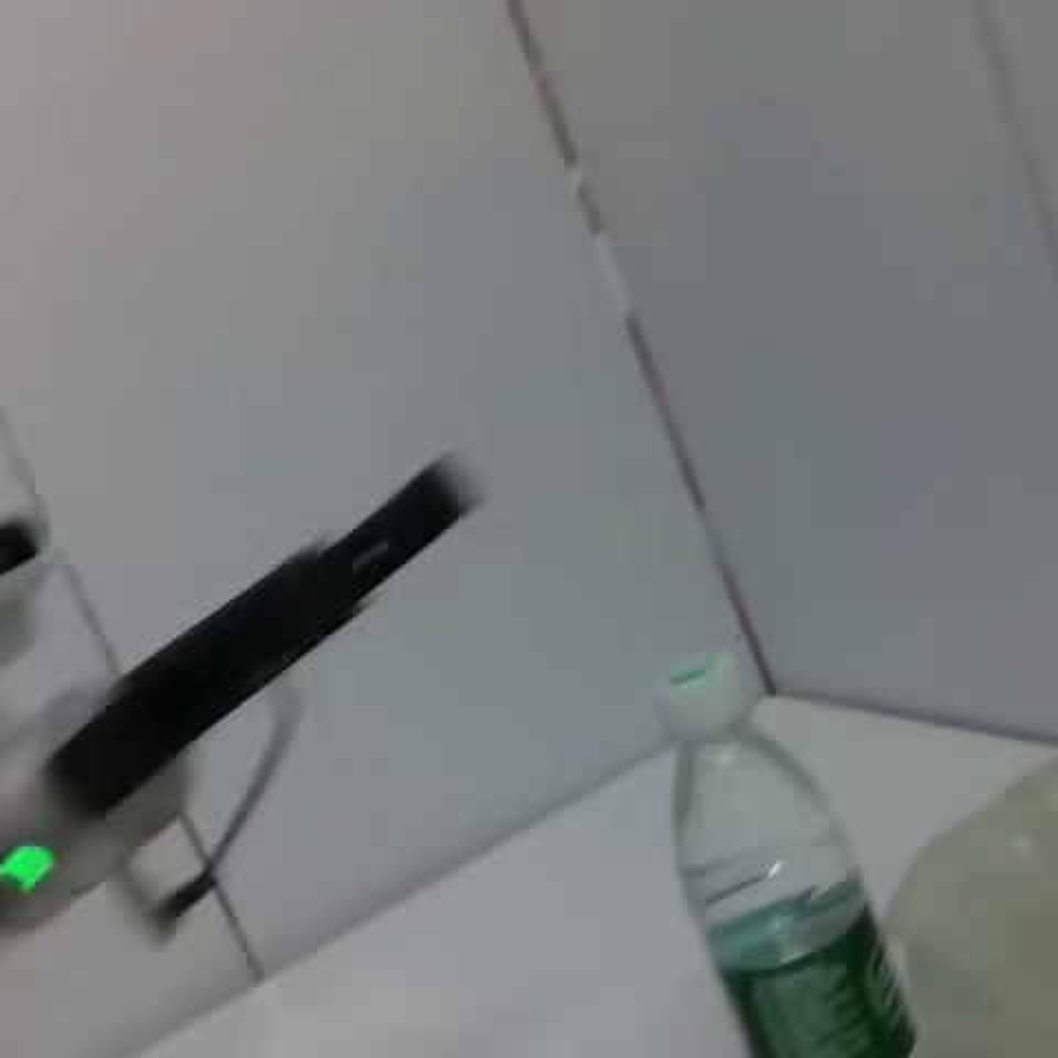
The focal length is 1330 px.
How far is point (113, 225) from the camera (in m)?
0.82
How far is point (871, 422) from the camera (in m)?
0.75
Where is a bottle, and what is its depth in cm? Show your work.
Position in the image: (768, 871)
Opposite edges: (687, 900), (847, 843)
Size in pixels = √((847 − 687)² + (900 − 843)²) = 170 px
True size ≈ 6.0 cm
Distance from the camera = focal length × true size ÷ size in pixels = 1330 × 6.0 ÷ 170 = 46.9 cm
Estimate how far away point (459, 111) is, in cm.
89.9
